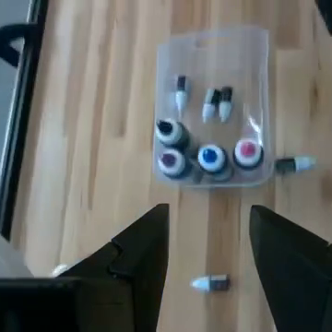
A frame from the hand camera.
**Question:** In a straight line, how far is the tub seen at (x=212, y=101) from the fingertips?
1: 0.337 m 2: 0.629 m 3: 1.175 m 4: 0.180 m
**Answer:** 1

